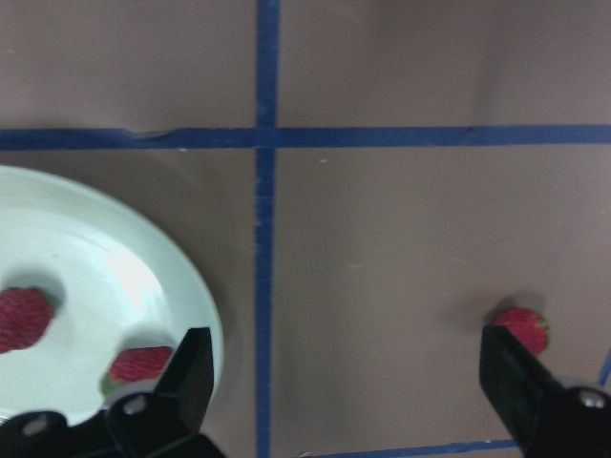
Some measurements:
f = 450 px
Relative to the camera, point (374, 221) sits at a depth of 23.1 cm.
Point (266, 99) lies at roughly 19.7 cm from the camera.
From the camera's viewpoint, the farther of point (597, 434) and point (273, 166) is point (273, 166).
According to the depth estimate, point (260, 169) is 21.1 cm from the camera.
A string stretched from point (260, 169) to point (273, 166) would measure 0.6 cm.
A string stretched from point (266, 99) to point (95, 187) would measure 8.9 cm.
